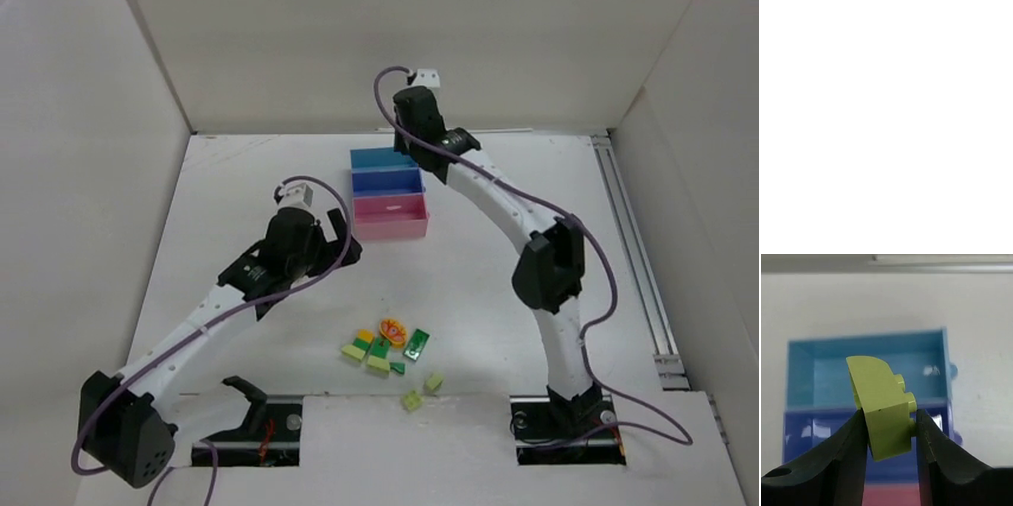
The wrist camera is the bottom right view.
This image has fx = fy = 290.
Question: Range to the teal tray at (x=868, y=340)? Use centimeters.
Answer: 31.6 centimeters or so.

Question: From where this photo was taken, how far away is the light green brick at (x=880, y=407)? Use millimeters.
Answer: Around 126 millimeters.

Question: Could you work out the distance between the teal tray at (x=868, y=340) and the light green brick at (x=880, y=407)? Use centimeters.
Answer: ~19.9 centimeters

